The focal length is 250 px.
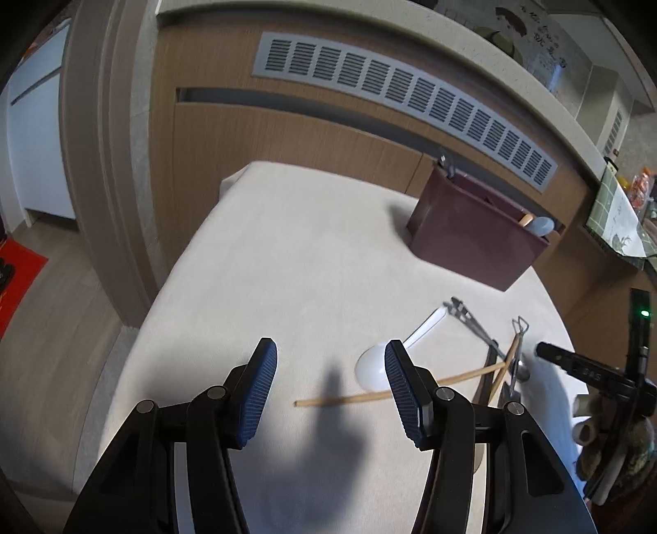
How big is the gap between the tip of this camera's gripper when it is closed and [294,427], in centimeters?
6.3

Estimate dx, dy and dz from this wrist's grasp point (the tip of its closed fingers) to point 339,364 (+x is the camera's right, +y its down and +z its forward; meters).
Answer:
(0.007, 0.028, 0.046)

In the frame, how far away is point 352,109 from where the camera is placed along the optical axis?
1.062 ft

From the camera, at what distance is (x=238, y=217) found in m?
0.26

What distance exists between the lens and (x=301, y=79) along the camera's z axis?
29.0 centimetres

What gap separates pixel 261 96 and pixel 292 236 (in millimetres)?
255

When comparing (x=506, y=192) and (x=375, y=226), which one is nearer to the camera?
(x=375, y=226)

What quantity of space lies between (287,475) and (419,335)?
15.9 centimetres

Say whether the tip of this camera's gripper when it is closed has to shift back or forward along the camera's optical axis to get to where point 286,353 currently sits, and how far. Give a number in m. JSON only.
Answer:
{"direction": "forward", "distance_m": 0.041}

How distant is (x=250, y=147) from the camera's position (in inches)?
14.58

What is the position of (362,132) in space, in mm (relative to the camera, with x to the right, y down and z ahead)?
(53, -228, 351)

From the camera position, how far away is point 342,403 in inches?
6.13

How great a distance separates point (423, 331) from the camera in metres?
0.22

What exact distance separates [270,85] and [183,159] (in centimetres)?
21.2

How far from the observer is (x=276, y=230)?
0.26m

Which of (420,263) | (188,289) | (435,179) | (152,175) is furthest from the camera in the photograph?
(152,175)

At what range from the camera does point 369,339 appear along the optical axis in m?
0.20

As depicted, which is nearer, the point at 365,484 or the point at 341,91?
the point at 365,484

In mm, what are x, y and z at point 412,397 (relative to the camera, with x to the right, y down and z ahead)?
(27, 39, 73)

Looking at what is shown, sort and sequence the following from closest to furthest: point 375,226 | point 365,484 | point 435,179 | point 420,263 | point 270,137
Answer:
point 365,484
point 435,179
point 420,263
point 375,226
point 270,137

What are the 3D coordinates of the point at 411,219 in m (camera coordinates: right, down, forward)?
(0.112, -0.078, 0.325)

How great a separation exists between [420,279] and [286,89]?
335 mm

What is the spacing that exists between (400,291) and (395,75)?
315 mm

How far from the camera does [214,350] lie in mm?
157

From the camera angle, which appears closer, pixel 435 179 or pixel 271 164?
pixel 435 179

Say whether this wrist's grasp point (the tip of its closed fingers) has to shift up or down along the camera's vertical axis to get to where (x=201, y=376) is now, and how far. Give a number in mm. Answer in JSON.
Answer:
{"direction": "down", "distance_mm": 30}

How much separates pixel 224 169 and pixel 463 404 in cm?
46.8
